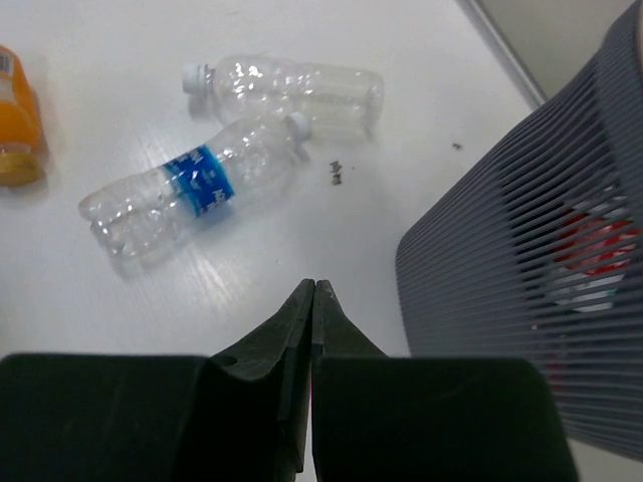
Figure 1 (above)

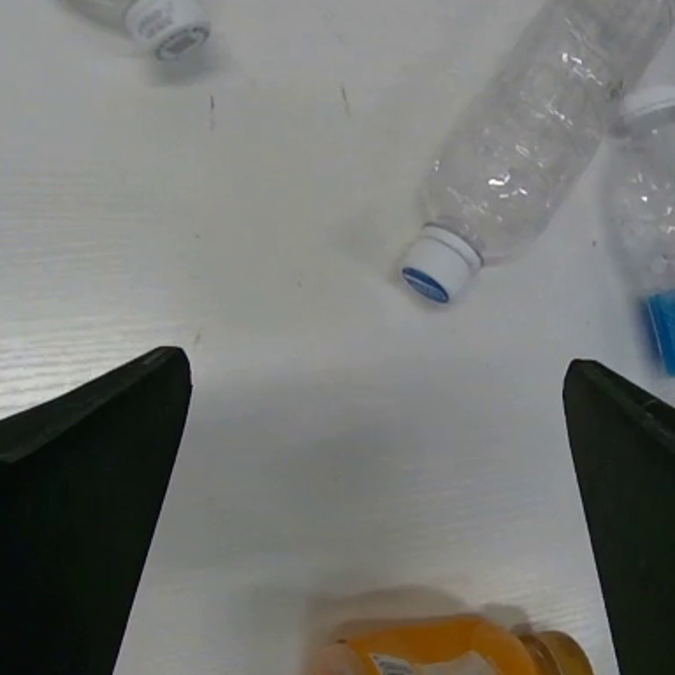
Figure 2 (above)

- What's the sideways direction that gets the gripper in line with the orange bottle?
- Right
